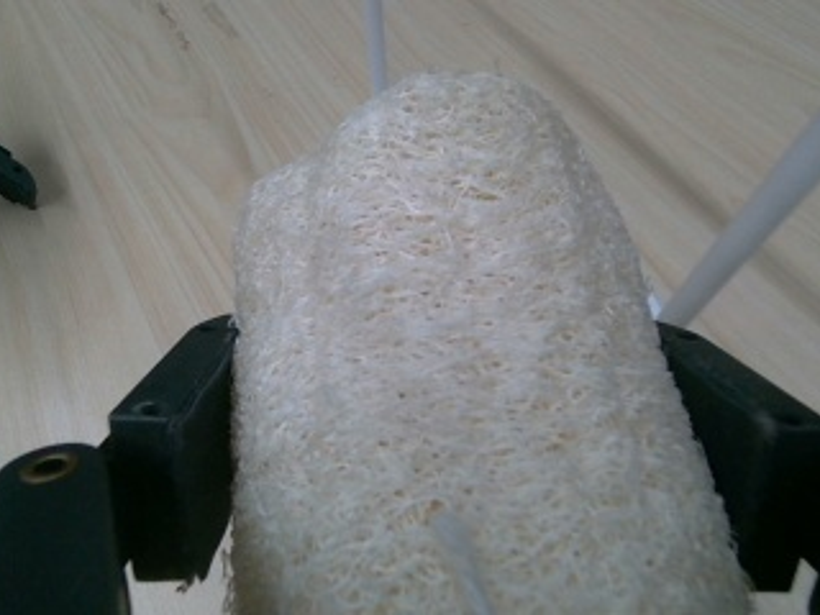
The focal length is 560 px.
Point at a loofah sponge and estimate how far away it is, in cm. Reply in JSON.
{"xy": [472, 472], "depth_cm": 5.9}
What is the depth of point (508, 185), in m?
0.07
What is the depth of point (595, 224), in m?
0.08
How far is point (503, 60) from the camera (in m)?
0.29
